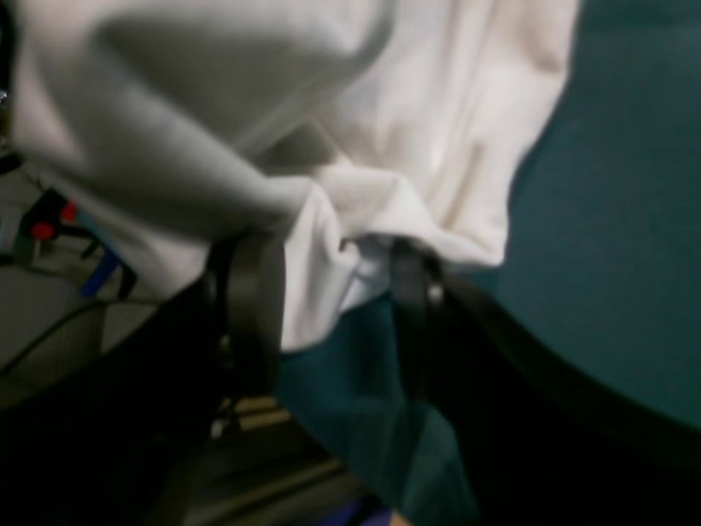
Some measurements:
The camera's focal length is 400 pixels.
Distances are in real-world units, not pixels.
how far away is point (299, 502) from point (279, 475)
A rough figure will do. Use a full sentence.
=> Between point (279, 475) and point (299, 502), the distance is 0.03 meters.
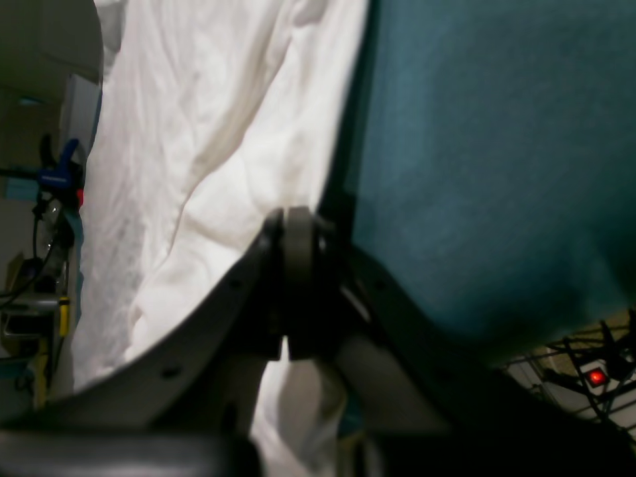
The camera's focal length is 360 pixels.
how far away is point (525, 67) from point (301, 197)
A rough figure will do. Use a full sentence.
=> Between point (301, 197) and point (525, 67), the distance is 0.07 meters.
